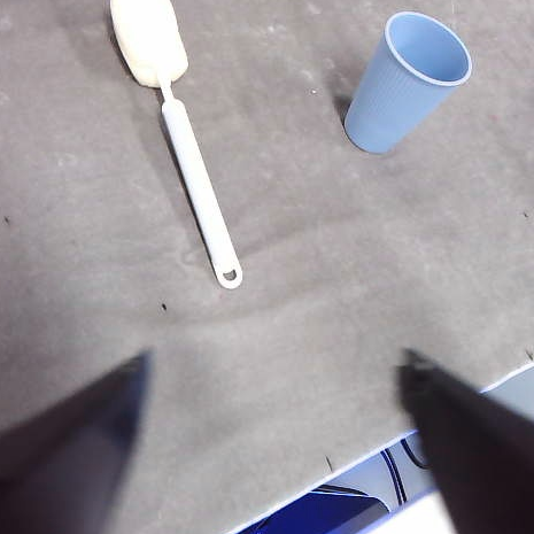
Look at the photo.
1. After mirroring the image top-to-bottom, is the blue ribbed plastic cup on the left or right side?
right
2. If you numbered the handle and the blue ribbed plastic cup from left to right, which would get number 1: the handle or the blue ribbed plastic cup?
the handle
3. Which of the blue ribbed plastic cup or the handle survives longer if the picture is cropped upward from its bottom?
the blue ribbed plastic cup
